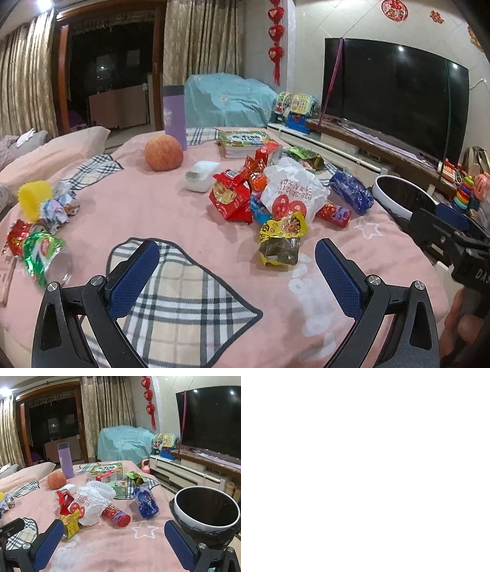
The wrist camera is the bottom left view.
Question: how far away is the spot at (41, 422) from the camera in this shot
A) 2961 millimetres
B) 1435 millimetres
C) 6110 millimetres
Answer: A

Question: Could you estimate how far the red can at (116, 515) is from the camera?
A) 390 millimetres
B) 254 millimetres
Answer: B

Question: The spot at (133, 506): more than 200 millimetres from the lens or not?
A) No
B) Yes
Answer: B

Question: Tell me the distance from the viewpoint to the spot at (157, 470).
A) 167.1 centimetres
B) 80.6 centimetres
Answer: A

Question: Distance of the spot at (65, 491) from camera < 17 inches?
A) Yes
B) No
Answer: A

